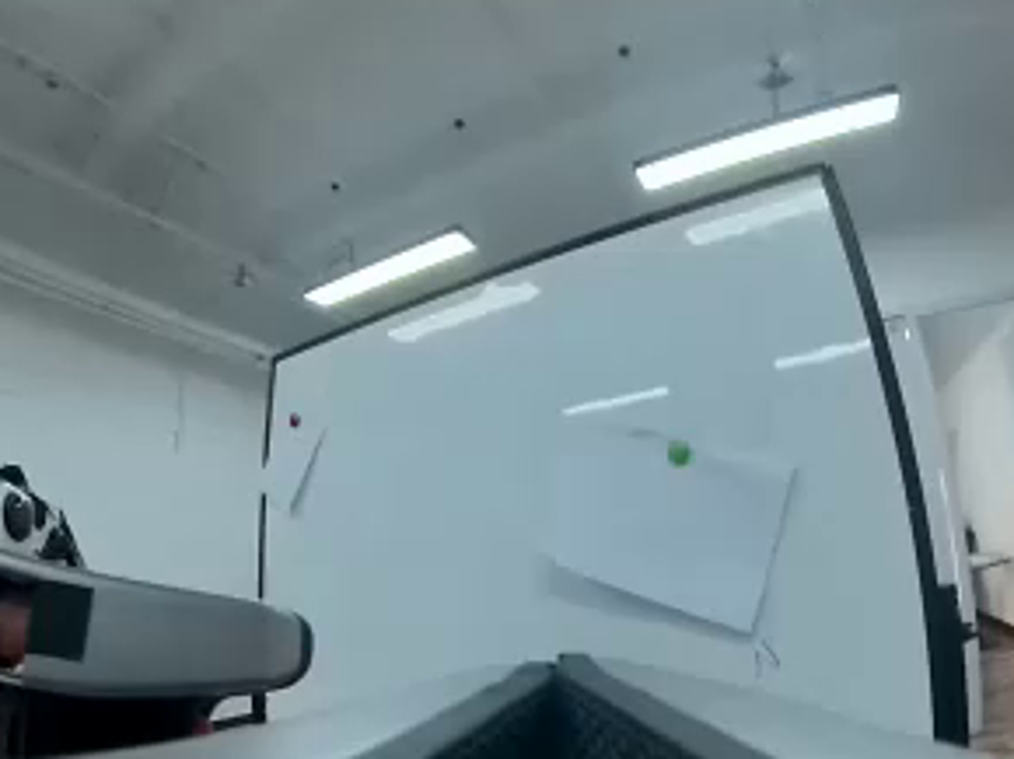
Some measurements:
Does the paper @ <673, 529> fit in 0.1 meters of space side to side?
no
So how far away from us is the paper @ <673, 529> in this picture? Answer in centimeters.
64.2 centimeters
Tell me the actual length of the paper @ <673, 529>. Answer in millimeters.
305 millimeters
